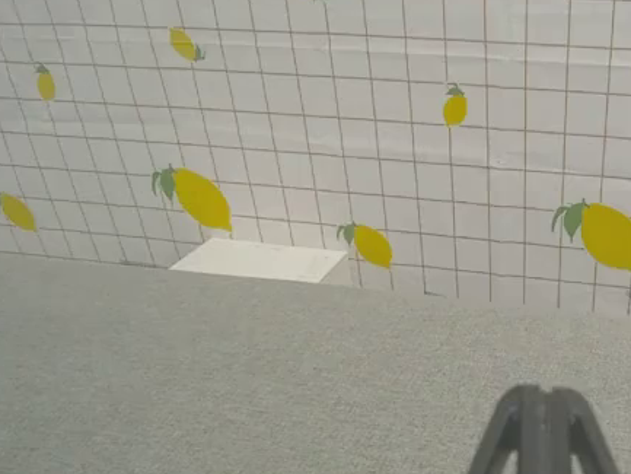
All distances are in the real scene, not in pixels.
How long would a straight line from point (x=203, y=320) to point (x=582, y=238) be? The straight-line distance between point (x=203, y=320) and point (x=582, y=238) is 0.597 m.
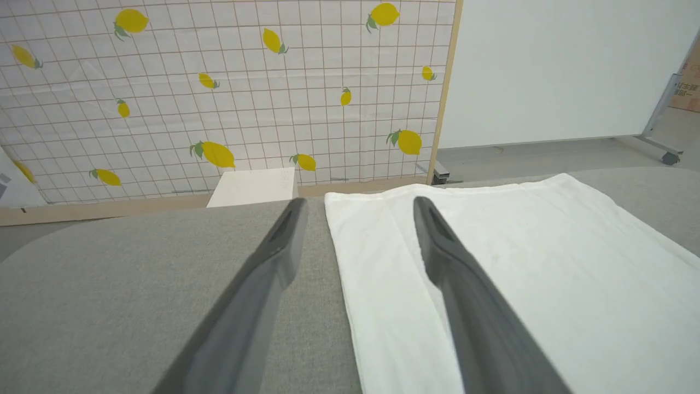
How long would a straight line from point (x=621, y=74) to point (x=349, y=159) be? The straight-line distance between point (x=621, y=74) and point (x=349, y=159) is 1.171 m.
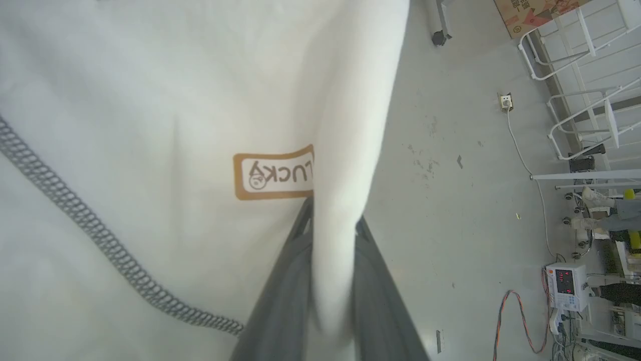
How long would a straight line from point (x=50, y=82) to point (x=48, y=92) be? The straight-line distance between point (x=50, y=82) and point (x=48, y=92) is 0.004 m.
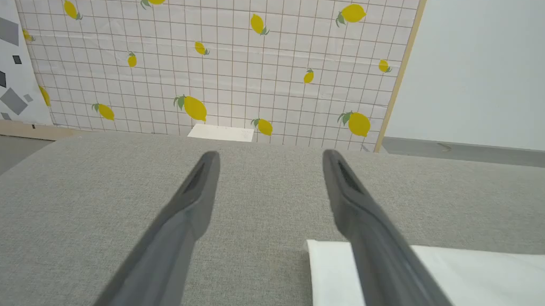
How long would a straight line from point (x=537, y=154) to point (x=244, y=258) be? The straight-line distance between point (x=537, y=154) and point (x=244, y=258) is 1.602 m.
